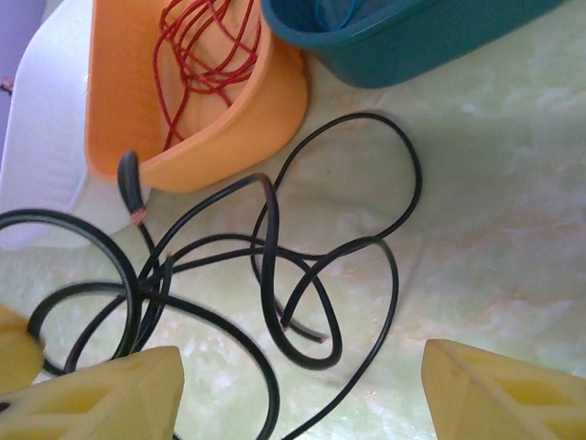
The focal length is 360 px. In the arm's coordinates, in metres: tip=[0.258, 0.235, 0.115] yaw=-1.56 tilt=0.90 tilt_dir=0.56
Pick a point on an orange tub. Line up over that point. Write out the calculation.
Orange tub: at (120, 110)
Going straight down, the gripper lands at: (414, 344)
Gap right in the picture ≈ -0.193 m
Gap up in the picture ≈ 0.177 m
Picture right, in the arm's axes = (cos(yaw), sin(yaw)) = (cos(-1.56), sin(-1.56)) = (0.011, -1.000)
Picture up, in the arm's axes = (-sin(yaw), cos(yaw)) = (1.000, 0.011)
Move = gap right · picture right + gap up · picture up = -0.193 · (0.011, -1.000) + 0.177 · (1.000, 0.011) = (0.175, 0.195) m
New position = tip + move = (0.258, 0.235) + (0.175, 0.195) = (0.433, 0.430) m
Distance to move = √(0.175² + 0.195²) = 0.262 m
Lined up already (within 0.02 m)? 0.262 ≥ 0.02, so no
